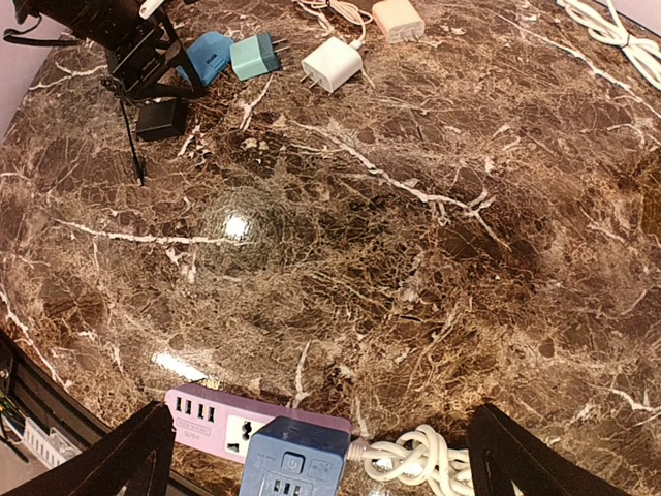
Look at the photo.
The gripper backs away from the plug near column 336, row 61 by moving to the left.
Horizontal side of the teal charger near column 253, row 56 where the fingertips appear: right
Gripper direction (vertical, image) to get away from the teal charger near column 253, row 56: down.
